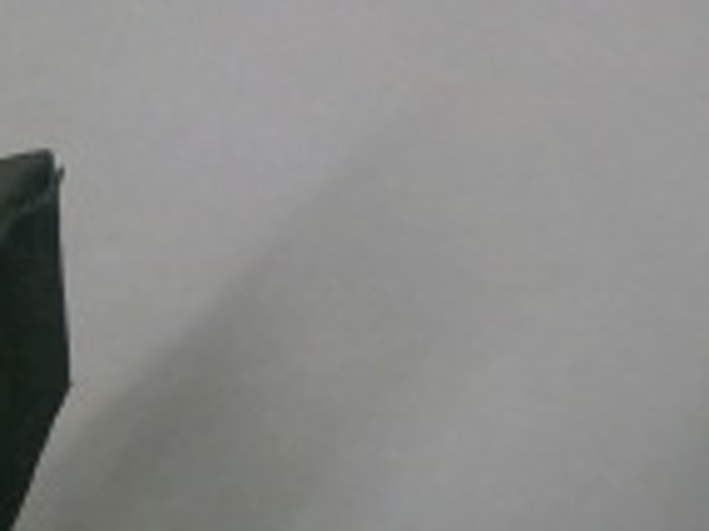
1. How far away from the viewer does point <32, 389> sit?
About 9.7cm.
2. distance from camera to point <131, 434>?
About 14.2cm.
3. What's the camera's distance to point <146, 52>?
About 16.2cm.
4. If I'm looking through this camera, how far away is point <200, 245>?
About 15.3cm.
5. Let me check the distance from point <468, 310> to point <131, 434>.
About 5.2cm.
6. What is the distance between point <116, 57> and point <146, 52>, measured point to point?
About 0.5cm.
